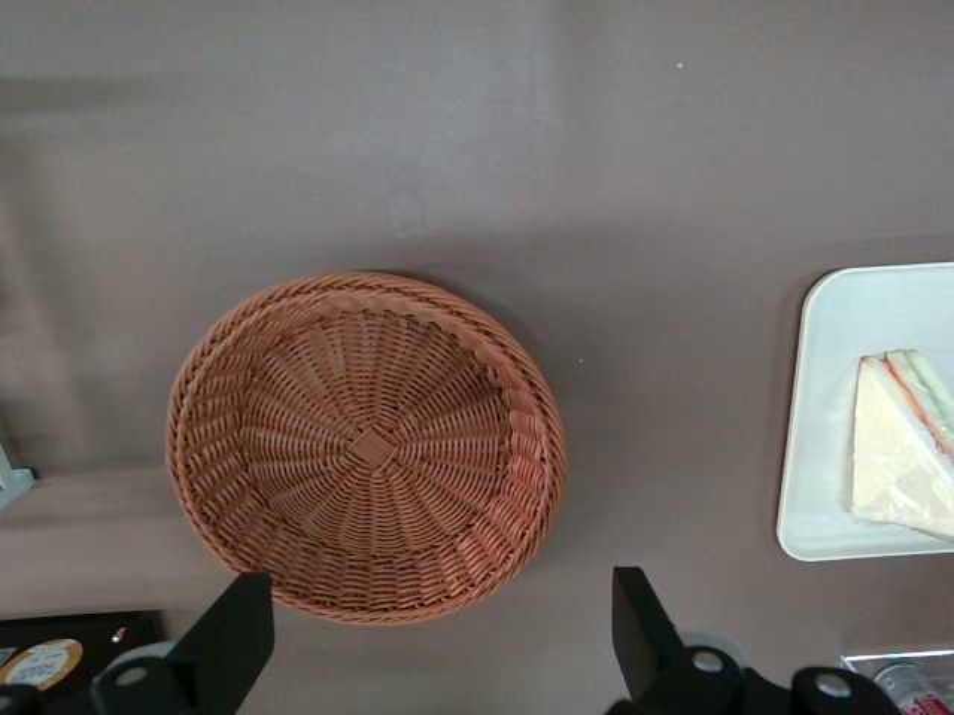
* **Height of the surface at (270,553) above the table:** 4 cm
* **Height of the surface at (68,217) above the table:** 0 cm
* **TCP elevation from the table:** 31 cm
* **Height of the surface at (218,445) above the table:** 3 cm
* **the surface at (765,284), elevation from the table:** 0 cm
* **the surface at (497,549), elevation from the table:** 4 cm
